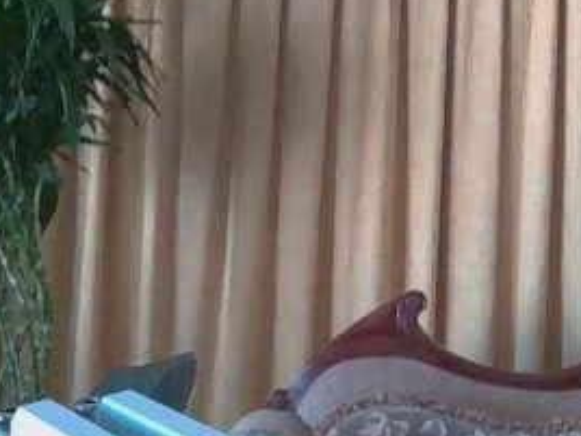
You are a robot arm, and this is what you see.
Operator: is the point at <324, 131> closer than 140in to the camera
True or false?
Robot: True
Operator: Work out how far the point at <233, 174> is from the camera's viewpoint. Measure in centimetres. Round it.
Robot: 275cm
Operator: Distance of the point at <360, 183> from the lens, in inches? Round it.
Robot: 106in
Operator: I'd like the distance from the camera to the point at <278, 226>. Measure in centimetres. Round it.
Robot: 274cm
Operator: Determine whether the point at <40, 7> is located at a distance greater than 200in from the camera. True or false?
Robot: False
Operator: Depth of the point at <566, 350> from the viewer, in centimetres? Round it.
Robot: 256cm
